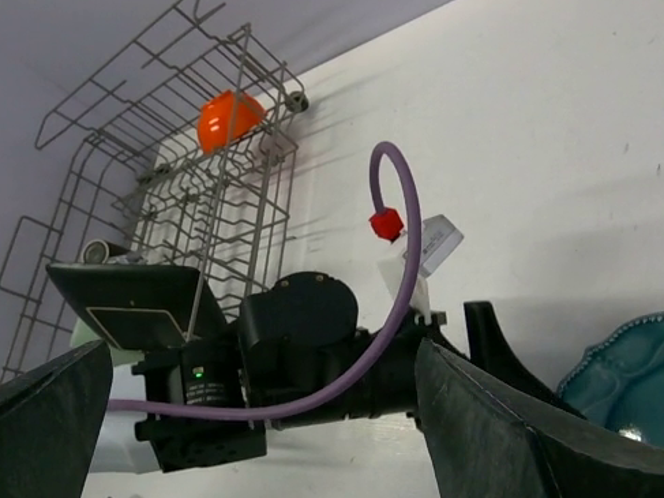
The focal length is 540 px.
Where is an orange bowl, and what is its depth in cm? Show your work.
Pixel: (216, 126)
Endpoints: (198, 135), (255, 100)
Size in the image = sqrt((255 - 198)^2 + (135 - 100)^2) = 67 px
Physical size ≈ 9.6 cm
Distance from the camera = focal length * physical size / size in the image = 540 * 9.6 / 67 = 77.4 cm
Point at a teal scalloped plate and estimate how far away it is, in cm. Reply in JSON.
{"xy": [637, 382], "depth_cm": 39.6}
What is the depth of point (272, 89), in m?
0.892
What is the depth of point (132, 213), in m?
1.033
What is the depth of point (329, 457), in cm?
55.8
